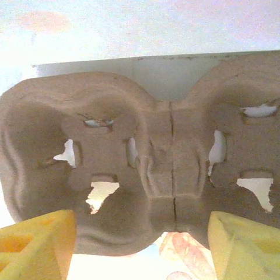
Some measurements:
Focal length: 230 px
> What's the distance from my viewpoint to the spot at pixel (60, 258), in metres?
Approximately 0.08 metres.
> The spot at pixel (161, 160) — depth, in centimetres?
It's roughly 9 centimetres from the lens.
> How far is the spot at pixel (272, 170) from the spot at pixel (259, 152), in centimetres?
Straight line: 1 centimetre.
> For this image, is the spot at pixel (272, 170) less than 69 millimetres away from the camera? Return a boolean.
False
